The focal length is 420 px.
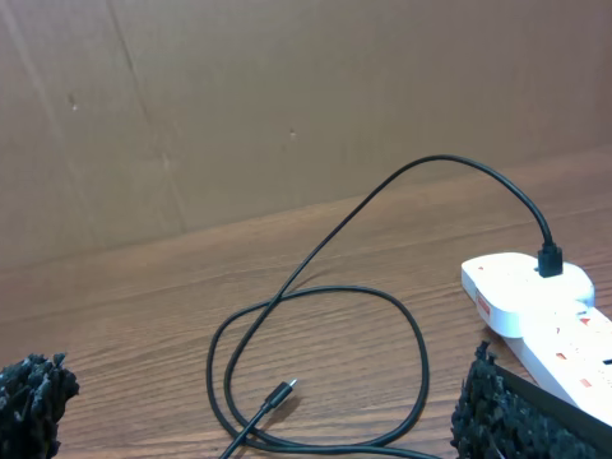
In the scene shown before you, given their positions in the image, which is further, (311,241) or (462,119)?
(462,119)

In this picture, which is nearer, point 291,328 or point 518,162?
point 291,328

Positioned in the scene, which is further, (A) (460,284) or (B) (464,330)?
(A) (460,284)

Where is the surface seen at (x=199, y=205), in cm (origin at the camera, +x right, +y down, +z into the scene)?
(-16.5, -3.7, 62.8)

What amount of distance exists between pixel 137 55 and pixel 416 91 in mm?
381

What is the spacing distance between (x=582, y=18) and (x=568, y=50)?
37mm

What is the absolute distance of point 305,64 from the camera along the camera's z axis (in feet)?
1.817

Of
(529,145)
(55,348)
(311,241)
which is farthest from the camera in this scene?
(529,145)

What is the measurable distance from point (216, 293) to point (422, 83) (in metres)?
0.391

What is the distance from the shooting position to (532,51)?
1.861ft

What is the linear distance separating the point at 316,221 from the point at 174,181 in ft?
0.732

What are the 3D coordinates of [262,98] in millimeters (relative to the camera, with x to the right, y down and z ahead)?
(-62, -181, 568)

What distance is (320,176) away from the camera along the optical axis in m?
0.621

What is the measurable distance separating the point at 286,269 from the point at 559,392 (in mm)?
287

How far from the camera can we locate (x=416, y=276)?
431mm

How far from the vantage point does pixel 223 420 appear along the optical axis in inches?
12.10

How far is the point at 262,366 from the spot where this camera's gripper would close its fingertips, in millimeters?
276

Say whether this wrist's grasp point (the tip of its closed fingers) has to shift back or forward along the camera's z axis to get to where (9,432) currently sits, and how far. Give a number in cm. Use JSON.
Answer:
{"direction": "back", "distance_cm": 2.3}

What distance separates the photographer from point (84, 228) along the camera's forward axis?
0.631m

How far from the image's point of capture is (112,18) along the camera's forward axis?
512 mm

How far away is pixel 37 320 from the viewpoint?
19.17 inches

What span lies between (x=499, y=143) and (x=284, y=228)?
12.99 inches

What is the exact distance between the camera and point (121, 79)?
544 millimetres

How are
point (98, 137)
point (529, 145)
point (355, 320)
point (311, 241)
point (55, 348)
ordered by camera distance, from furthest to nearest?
1. point (529, 145)
2. point (98, 137)
3. point (311, 241)
4. point (55, 348)
5. point (355, 320)

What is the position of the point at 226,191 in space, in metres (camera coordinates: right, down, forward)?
(-0.122, -0.057, 0.621)

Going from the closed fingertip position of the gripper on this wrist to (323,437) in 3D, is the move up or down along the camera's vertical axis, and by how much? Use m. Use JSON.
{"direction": "down", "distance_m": 0.109}

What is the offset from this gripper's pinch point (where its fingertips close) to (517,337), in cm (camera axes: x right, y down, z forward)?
(15.4, 4.0, 20.5)
